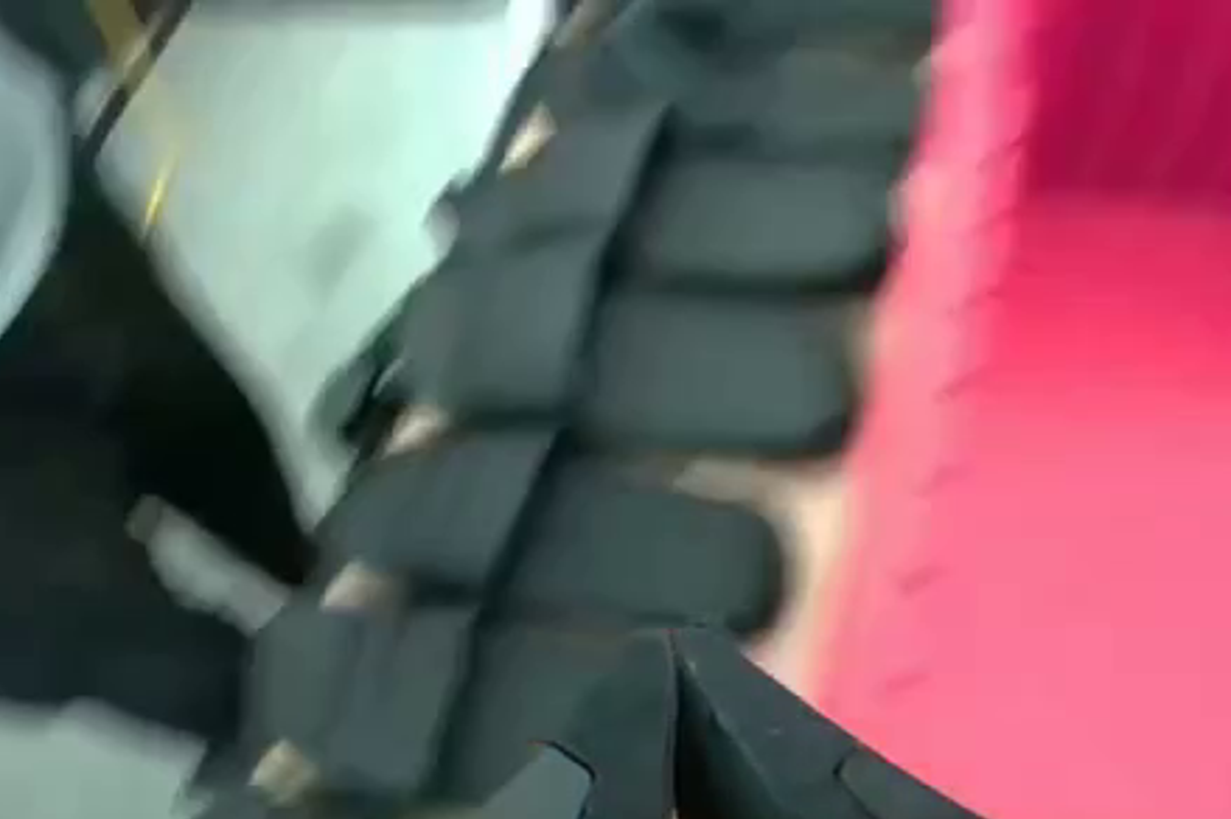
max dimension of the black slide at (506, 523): 0.25 metres
